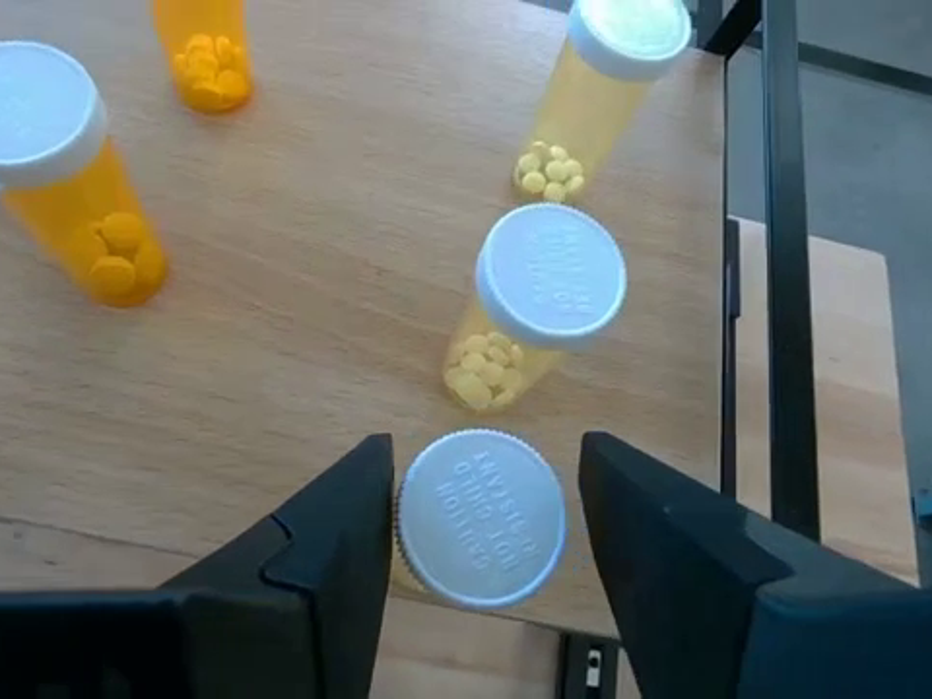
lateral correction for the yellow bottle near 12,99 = Left
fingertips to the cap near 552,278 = 1.3 in
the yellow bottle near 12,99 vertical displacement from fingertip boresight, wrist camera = 2.3 in up
